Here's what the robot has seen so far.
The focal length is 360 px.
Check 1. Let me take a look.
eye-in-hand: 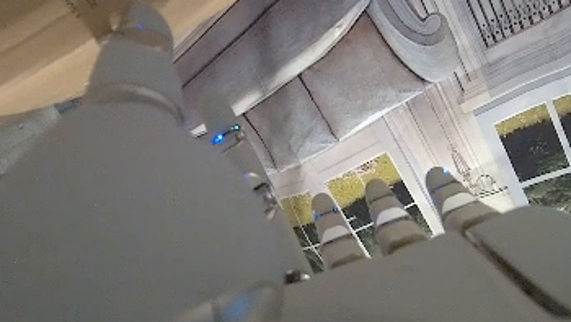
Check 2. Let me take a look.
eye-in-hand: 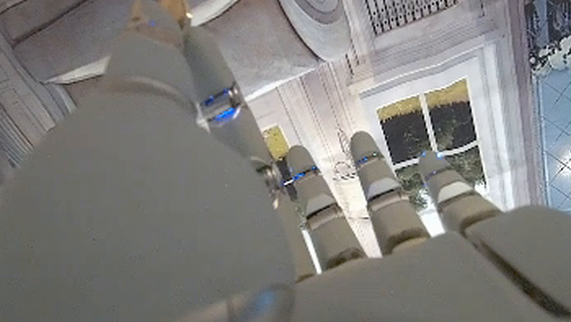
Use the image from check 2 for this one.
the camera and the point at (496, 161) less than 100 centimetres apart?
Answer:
yes
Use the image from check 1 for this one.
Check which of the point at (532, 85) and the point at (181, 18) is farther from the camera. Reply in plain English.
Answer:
Probably the point at (532, 85).
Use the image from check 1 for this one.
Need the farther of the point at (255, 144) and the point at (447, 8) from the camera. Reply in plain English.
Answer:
The more distant is the point at (255, 144).
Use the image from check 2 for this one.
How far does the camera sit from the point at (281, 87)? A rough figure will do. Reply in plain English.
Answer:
That's 69 centimetres.
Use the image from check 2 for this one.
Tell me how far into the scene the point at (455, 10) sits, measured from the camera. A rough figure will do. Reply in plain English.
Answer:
Roughly 60 centimetres.
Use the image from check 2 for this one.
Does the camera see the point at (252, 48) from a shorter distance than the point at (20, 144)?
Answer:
yes
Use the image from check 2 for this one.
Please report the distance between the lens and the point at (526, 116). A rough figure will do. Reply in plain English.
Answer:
Maybe 67 centimetres.
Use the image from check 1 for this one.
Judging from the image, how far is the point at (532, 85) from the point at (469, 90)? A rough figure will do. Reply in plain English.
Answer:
The distance is about 10 centimetres.
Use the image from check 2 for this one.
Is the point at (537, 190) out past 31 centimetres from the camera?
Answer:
yes
